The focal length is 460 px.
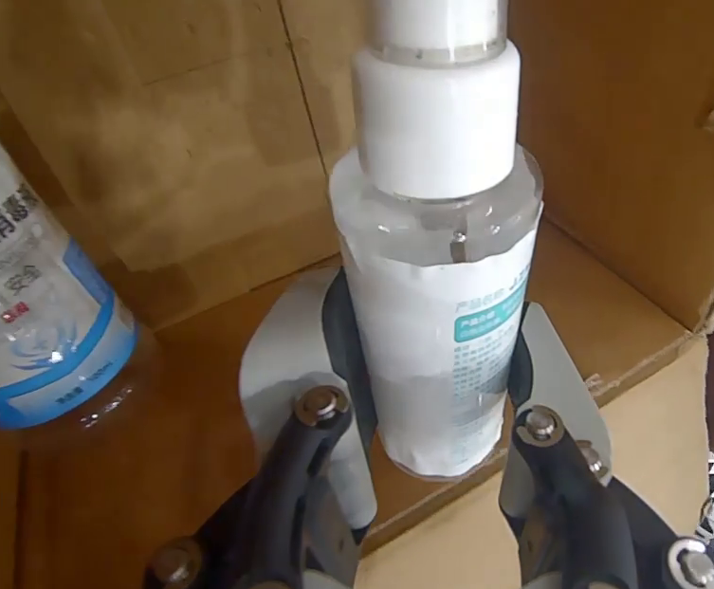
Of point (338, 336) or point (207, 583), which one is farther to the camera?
point (338, 336)

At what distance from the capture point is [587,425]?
0.086m

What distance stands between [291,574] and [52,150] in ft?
0.658

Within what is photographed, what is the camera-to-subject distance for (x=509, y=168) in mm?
78

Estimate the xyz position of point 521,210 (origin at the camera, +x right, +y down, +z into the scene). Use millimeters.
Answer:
(29, -15, 78)

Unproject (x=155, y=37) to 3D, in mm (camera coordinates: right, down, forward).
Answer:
(-81, -105, 200)

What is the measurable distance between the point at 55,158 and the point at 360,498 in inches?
7.39

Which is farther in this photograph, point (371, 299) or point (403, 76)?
point (371, 299)

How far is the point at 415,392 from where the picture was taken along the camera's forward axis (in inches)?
4.12

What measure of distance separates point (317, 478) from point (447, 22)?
0.249 ft

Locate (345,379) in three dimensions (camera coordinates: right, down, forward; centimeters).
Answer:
(-0.2, 1.9, 10.1)

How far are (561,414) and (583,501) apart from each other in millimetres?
24

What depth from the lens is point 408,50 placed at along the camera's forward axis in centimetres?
6.6

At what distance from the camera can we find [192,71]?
21.1 centimetres

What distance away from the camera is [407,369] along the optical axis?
100mm

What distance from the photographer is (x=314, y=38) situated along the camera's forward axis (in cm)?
23.0

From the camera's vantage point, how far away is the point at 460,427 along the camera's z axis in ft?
0.375

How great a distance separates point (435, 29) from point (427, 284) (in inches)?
1.54

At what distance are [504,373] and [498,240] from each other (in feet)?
0.142

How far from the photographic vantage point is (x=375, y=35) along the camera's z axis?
0.225ft
